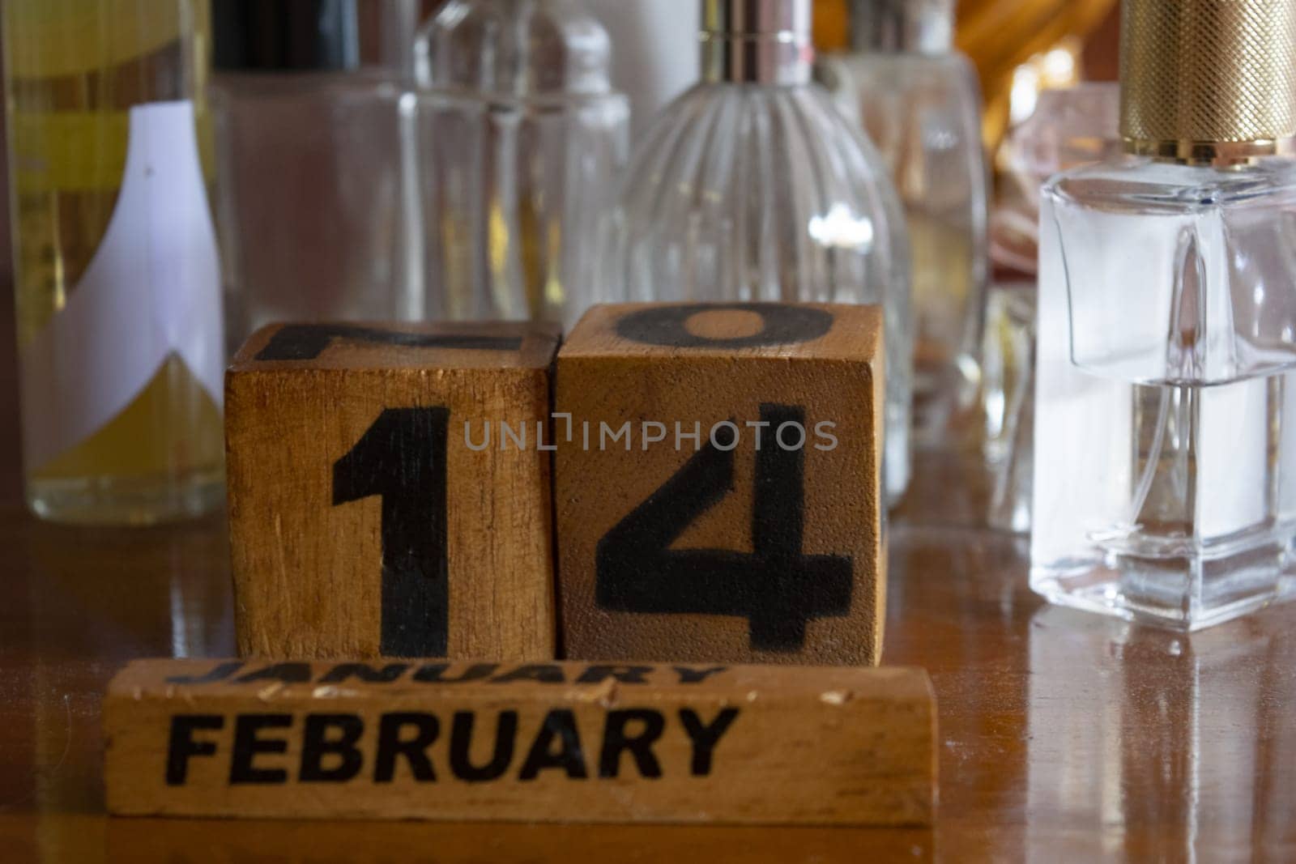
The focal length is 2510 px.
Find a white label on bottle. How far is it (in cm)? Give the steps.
Pixel: (133, 295)
Edge pixels: (31, 469), (192, 104)
Apparent size = √((192 − 31)² + (469 − 104)²) = 399 px
True size ≈ 6.8 cm
Depth = focal length × true size ÷ apparent size = 2510 × 6.8 ÷ 399 = 42.8 cm
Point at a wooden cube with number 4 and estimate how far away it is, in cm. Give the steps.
Pixel: (721, 483)
Edge pixels: (718, 307), (723, 660)
Apparent size = √((723 − 718)² + (660 − 307)²) = 353 px
True size ≈ 4.8 cm
Depth = focal length × true size ÷ apparent size = 2510 × 4.8 ÷ 353 = 34.1 cm
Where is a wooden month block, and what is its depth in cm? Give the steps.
Pixel: (525, 744)
Edge pixels: (110, 738), (933, 751)
Apparent size = √((933 − 110)² + (751 − 738)²) = 823 px
True size ≈ 10.2 cm
Depth = focal length × true size ÷ apparent size = 2510 × 10.2 ÷ 823 = 31.1 cm
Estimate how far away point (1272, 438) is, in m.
0.39
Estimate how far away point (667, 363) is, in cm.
34.0
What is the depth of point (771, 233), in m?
0.43
